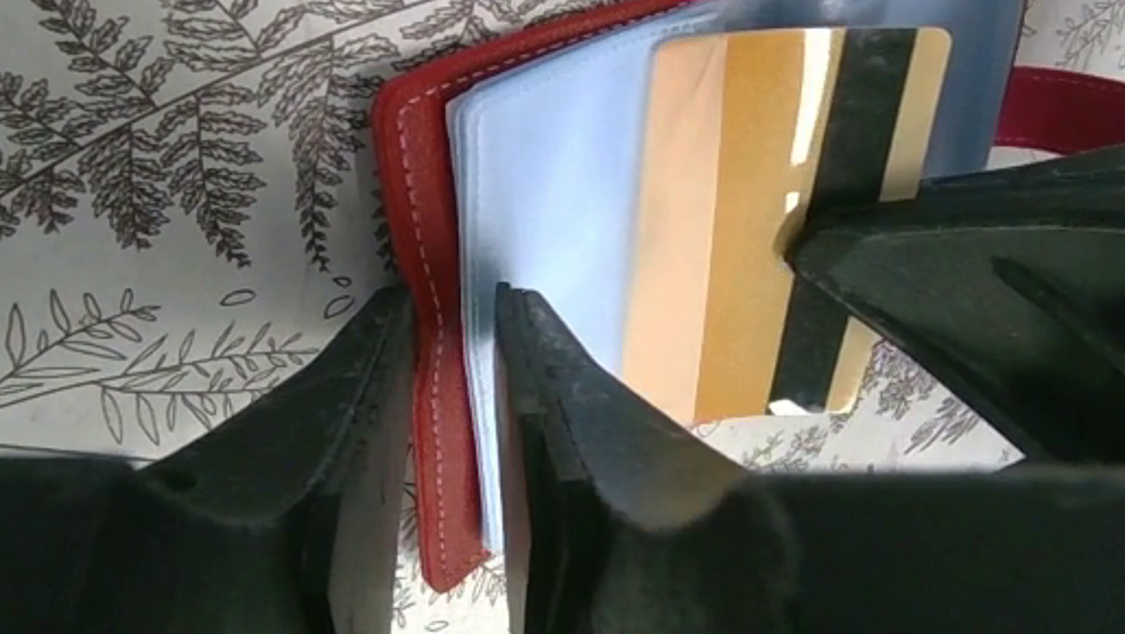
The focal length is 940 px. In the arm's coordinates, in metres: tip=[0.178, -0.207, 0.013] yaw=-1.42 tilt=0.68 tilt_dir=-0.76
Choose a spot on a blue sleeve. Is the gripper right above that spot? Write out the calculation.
Blue sleeve: pixel (545, 204)
Spot straight below the gripper: (456, 309)
Error right in the picture ≈ 0.016 m
Error up in the picture ≈ 0.015 m
Picture right, in the arm's axes = (cos(yaw), sin(yaw)) = (cos(-1.42), sin(-1.42)) = (0.150, -0.989)
Picture up, in the arm's axes = (-sin(yaw), cos(yaw)) = (0.989, 0.150)
Move = error right × picture right + error up × picture up = 0.016 × (0.150, -0.989) + 0.015 × (0.989, 0.150) = (0.017, -0.014) m
Target = tip + move = (0.178, -0.207) + (0.017, -0.014) = (0.195, -0.221) m
Distance to move = √(0.017² + (-0.014)²) = 0.022 m
Lined up (within 0.02 m)? 0.022 ≥ 0.02, so no
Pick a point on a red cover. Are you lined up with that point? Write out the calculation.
Red cover: pixel (413, 204)
Spot straight below the gripper: (456, 309)
Error right in the picture ≈ -0.007 m
Error up in the picture ≈ 0.020 m
Picture right, in the arm's axes = (cos(yaw), sin(yaw)) = (cos(-1.42), sin(-1.42)) = (0.150, -0.989)
Picture up, in the arm's axes = (-sin(yaw), cos(yaw)) = (0.989, 0.150)
Move = error right × picture right + error up × picture up = -0.007 × (0.150, -0.989) + 0.020 × (0.989, 0.150) = (0.019, 0.010) m
Target = tip + move = (0.178, -0.207) + (0.019, 0.010) = (0.197, -0.197) m
Distance to move = √(0.019² + 0.010²) = 0.021 m
Lined up (within 0.02 m)? 0.021 ≥ 0.02, so no
